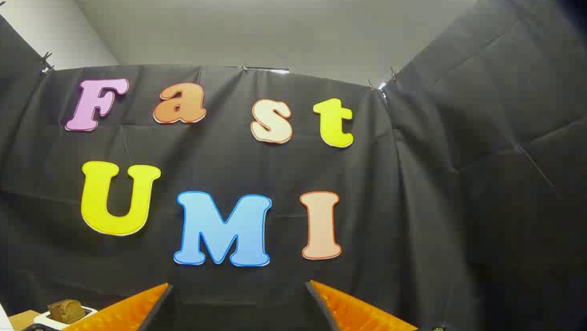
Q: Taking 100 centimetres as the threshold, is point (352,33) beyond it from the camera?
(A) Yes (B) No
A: A
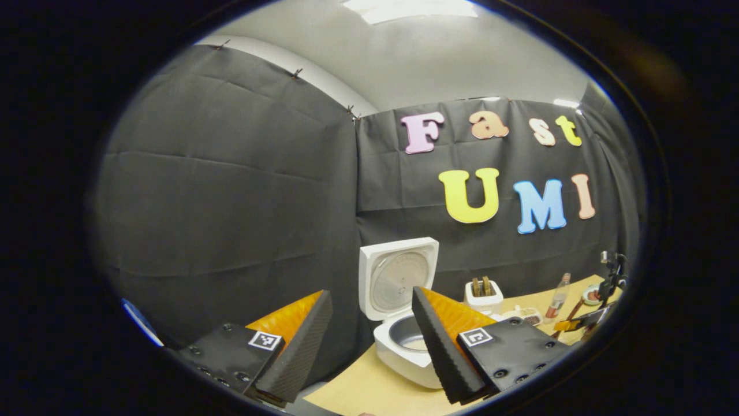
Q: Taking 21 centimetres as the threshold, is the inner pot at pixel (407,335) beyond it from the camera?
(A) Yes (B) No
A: A
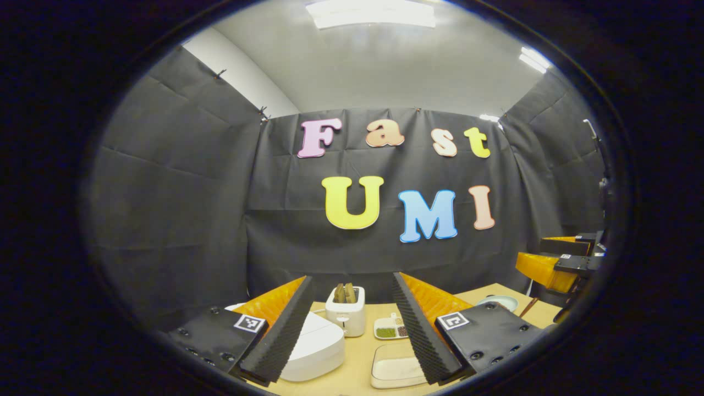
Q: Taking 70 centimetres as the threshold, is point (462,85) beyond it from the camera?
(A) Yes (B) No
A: A
